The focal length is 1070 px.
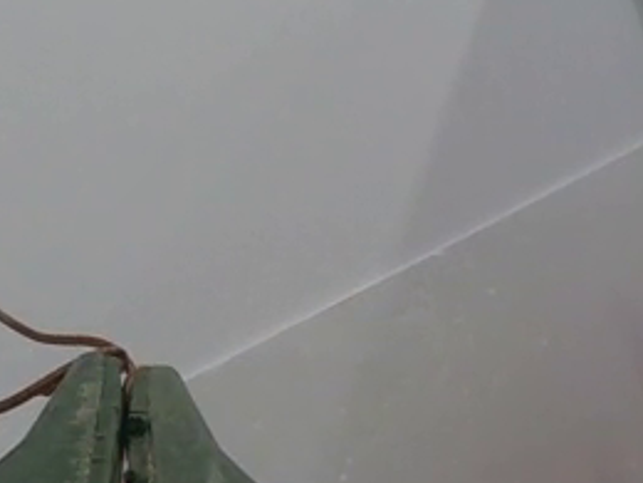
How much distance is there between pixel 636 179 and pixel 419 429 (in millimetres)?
312

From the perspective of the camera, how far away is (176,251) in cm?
77.6

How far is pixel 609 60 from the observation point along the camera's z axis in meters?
0.995

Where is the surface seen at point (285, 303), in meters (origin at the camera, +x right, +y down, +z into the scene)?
(-0.030, 0.047, 0.818)

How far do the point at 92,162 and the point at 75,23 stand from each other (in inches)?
3.94

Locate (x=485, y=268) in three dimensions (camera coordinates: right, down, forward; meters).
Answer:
(0.129, 0.023, 0.912)

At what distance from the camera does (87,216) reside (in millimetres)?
743

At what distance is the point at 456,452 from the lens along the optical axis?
0.885m

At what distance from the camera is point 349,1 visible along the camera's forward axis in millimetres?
865

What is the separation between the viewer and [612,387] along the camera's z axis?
3.187 feet

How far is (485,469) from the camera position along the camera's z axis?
89.9 cm

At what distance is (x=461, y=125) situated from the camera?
2.989 feet

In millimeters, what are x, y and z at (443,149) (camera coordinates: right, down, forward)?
(94, -74, 900)

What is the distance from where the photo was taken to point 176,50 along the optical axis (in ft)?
2.582
